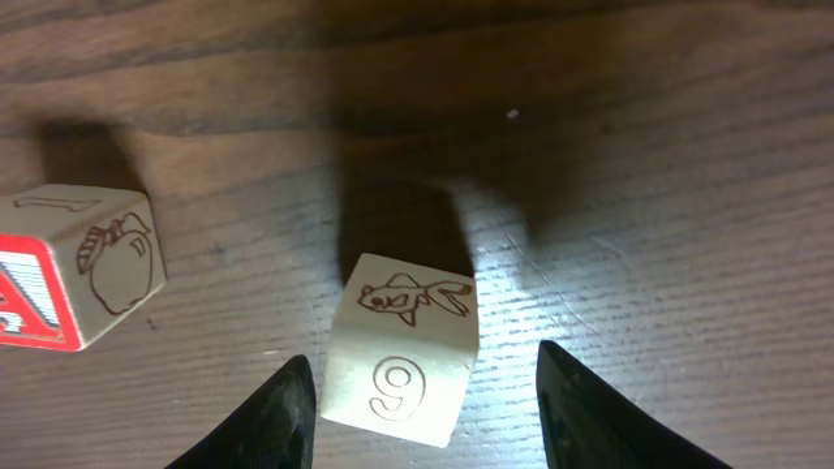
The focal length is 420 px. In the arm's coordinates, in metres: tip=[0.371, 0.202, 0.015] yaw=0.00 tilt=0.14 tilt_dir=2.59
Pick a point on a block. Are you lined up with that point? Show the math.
Block: pixel (404, 347)
Spot straight below the gripper: (411, 387)
Offset right in the image ≈ -0.002 m
Offset up in the image ≈ 0.010 m
Image right, in the arm's axes = (cos(yaw), sin(yaw)) = (cos(0.00), sin(0.00)) = (1.000, 0.000)
Image up, in the arm's axes = (-sin(yaw), cos(yaw)) = (0.000, 1.000)
Move = offset right · image right + offset up · image up = -0.002 · (1.000, 0.000) + 0.010 · (0.000, 1.000) = (-0.002, 0.010) m
New position = tip + move = (0.371, 0.202) + (-0.002, 0.010) = (0.369, 0.212) m
Length of the move = √((-0.002)² + 0.010²) = 0.010 m
Lined up (within 0.02 m)? 0.010 < 0.02, so yes
